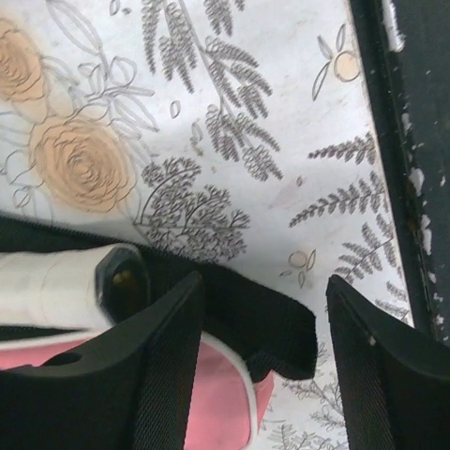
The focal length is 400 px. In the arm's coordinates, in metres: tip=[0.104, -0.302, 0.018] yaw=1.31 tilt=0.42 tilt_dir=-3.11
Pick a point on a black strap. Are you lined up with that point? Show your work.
Black strap: pixel (258, 319)
Going straight down, the gripper lands at: (271, 260)
Error right in the picture ≈ -0.004 m
Error up in the picture ≈ -0.020 m
Picture right, in the arm's axes = (cos(yaw), sin(yaw)) = (cos(1.31), sin(1.31)) = (0.258, 0.966)
Picture up, in the arm's axes = (-sin(yaw), cos(yaw)) = (-0.966, 0.258)
Move = error right · picture right + error up · picture up = -0.004 · (0.258, 0.966) + (-0.020) · (-0.966, 0.258) = (0.018, -0.009) m
Target = tip + move = (0.104, -0.302) + (0.018, -0.009) = (0.122, -0.311) m
Distance to move = √(0.018² + (-0.009)²) = 0.02012 m
Lined up (within 0.02 m)? 0.02012 ≥ 0.02, so no
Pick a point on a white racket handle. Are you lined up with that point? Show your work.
White racket handle: pixel (26, 290)
Going straight down, the gripper lands at: (271, 260)
Error right in the picture ≈ -0.077 m
Error up in the picture ≈ 0.006 m (as if seen from straight overhead; perspective puts the point's pixel below the landing spot)
Picture right, in the arm's axes = (cos(yaw), sin(yaw)) = (cos(1.31), sin(1.31)) = (0.258, 0.966)
Picture up, in the arm's axes = (-sin(yaw), cos(yaw)) = (-0.966, 0.258)
Move = error right · picture right + error up · picture up = -0.077 · (0.258, 0.966) + 0.006 · (-0.966, 0.258) = (-0.026, -0.073) m
Target = tip + move = (0.104, -0.302) + (-0.026, -0.073) = (0.078, -0.375) m
Distance to move = √((-0.026)² + (-0.073)²) = 0.077 m
Lined up (within 0.02 m)? 0.077 ≥ 0.02, so no
